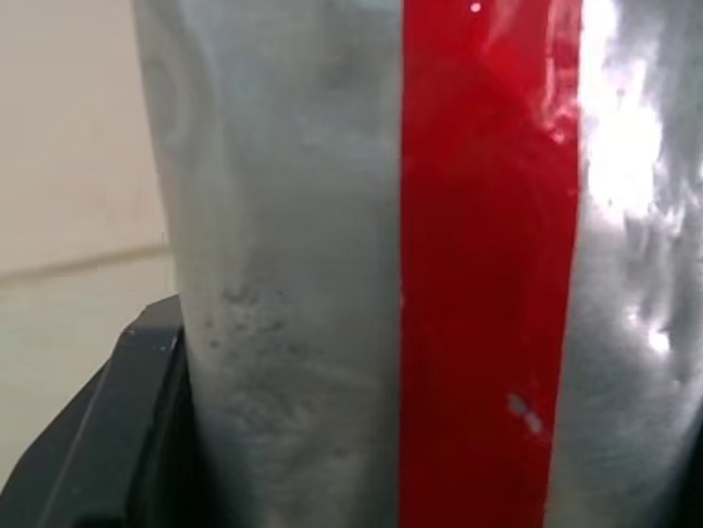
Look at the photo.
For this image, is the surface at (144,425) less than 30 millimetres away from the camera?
no
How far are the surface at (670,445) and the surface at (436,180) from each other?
About 32 millimetres.
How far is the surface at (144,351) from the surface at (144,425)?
Approximately 10 millimetres.
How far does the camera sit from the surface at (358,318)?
Maybe 55 millimetres.
